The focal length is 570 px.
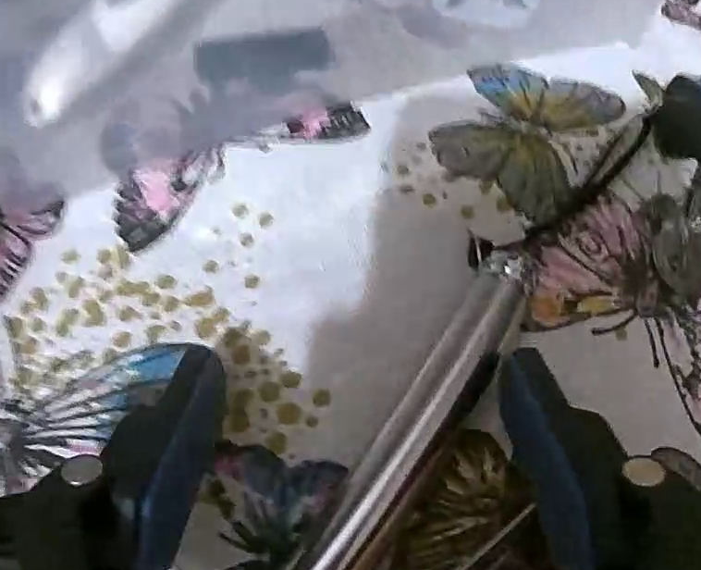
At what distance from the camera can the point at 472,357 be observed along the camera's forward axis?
123 millimetres

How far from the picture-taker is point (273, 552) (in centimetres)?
10.9

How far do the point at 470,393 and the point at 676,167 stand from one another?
117mm

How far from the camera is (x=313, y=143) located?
161 mm

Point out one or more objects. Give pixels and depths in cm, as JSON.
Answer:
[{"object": "silver metal cylinder", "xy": [410, 452], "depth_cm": 11.3}]

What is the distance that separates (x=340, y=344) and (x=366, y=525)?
4.4 cm

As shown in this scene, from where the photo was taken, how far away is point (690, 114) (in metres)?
0.149

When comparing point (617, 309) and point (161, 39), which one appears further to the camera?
point (617, 309)

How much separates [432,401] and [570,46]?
0.503 feet

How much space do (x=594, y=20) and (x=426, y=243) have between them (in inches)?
4.71

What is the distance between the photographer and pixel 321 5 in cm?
13.0

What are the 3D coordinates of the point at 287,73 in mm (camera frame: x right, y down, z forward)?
(-18, -57, 147)

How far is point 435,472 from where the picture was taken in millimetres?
115

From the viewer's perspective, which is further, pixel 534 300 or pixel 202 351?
pixel 534 300

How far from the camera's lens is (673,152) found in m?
0.163

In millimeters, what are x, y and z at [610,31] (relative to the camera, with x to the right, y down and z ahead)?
(106, -99, 195)

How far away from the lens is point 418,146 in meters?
0.164
